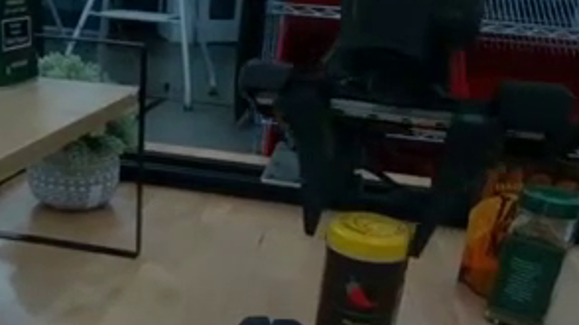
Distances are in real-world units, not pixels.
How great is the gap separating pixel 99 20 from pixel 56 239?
4165mm

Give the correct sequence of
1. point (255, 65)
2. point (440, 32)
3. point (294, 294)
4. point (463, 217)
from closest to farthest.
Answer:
point (440, 32)
point (255, 65)
point (294, 294)
point (463, 217)

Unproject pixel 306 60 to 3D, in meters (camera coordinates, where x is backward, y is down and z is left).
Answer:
(-2.110, -0.321, -0.046)

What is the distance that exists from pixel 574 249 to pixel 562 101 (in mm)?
400

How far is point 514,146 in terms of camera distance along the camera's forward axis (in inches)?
15.04

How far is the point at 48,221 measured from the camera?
0.596 m

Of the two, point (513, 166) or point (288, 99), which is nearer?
point (288, 99)

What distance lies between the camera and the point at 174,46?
4527mm

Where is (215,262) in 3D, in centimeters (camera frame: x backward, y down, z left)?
(-55.8, 8.9, 6.6)

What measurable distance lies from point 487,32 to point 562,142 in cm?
173.5

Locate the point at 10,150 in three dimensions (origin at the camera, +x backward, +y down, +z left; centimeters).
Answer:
(-31.2, -0.6, 14.1)

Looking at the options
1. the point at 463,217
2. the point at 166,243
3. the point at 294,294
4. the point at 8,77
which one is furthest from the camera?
the point at 463,217

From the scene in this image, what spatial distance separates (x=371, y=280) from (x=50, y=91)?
27.3 cm

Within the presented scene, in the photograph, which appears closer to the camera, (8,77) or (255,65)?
(255,65)

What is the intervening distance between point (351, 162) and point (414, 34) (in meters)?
0.085

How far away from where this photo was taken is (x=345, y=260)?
0.345 meters

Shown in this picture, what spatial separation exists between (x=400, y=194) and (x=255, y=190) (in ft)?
0.543

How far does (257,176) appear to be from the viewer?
0.770 metres

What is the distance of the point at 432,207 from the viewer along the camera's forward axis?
1.214ft

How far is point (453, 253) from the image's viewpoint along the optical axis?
2.114 feet

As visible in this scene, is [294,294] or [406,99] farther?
[294,294]

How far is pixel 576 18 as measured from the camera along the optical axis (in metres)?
2.250

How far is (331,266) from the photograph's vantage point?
0.353 metres
